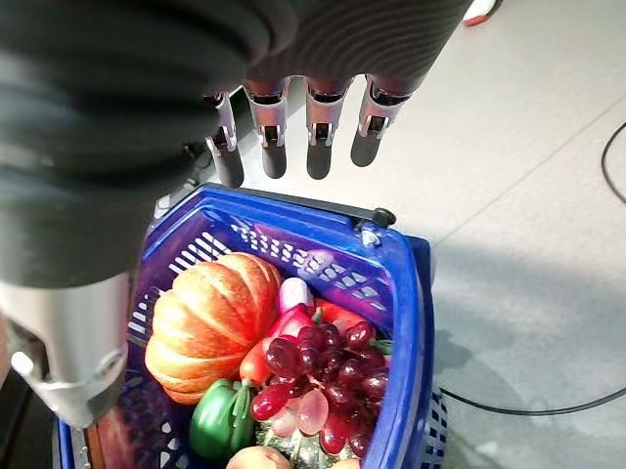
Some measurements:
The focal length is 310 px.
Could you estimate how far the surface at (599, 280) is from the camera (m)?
0.523
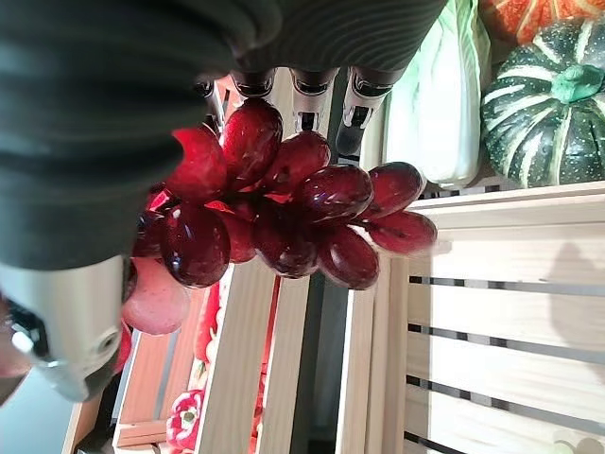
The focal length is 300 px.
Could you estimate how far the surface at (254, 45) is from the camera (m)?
0.066
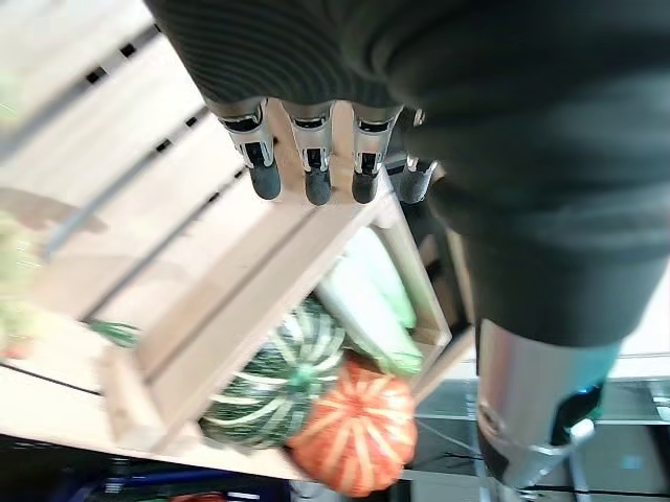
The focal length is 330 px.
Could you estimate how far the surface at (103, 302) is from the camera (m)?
0.377
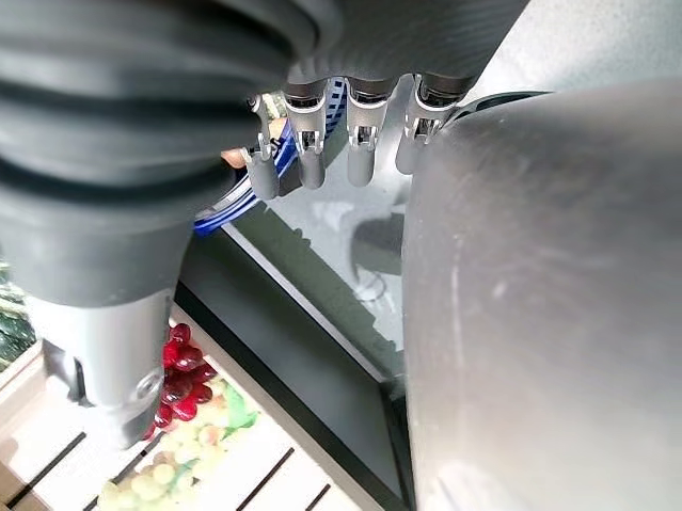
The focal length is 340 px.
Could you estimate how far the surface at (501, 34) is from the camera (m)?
0.087
